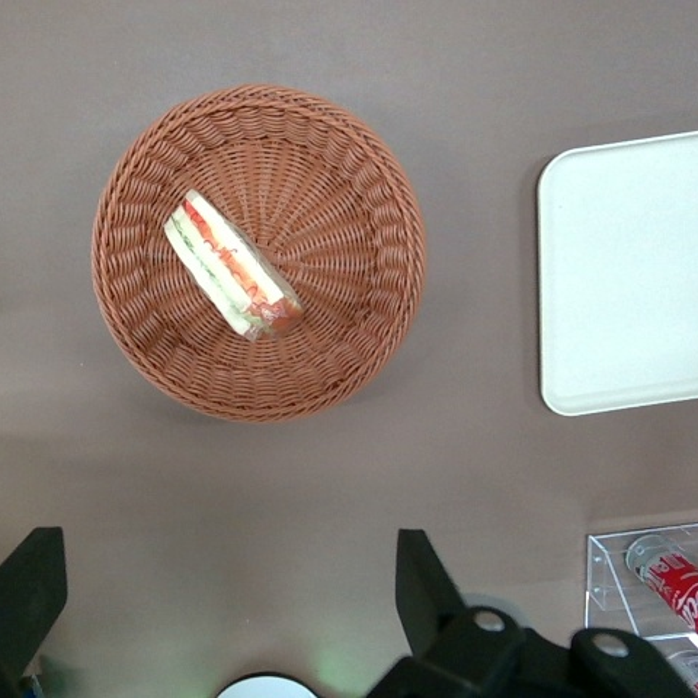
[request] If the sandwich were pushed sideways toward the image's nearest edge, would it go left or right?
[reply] left
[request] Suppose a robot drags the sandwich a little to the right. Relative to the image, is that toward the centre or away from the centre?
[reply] toward the centre
